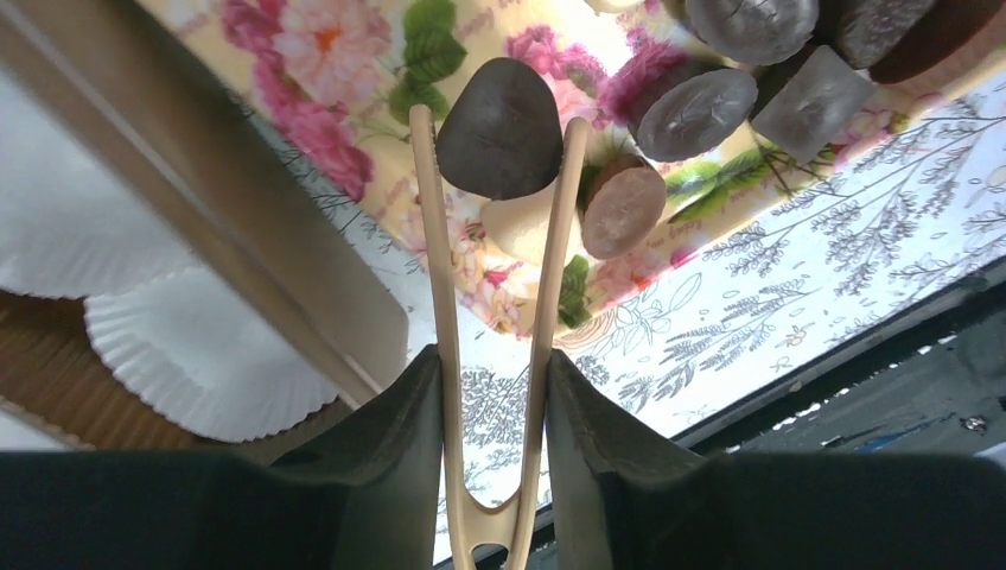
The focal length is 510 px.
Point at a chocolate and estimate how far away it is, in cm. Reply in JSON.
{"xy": [501, 133], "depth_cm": 11.5}
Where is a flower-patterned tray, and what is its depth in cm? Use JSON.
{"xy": [333, 62], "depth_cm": 14.6}
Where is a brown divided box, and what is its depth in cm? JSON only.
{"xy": [138, 100], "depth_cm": 11.4}
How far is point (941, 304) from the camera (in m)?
0.237
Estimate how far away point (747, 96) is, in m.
0.146
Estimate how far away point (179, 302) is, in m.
0.186
